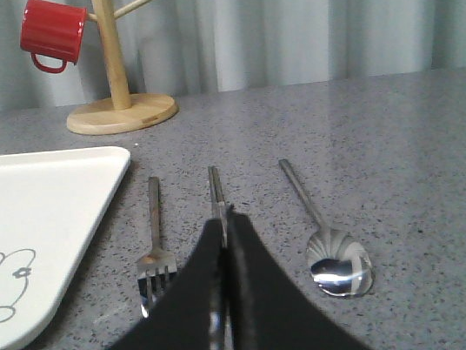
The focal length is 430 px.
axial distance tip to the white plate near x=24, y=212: 0.21m
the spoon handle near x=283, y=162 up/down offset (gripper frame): 0.10m down
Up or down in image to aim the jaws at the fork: down
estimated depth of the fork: 0.25m
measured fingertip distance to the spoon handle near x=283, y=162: 0.29m
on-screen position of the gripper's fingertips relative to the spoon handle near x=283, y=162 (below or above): below
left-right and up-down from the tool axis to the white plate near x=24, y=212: 0.17m left and 0.12m down
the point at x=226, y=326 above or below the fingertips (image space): below
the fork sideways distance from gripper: 0.04m left
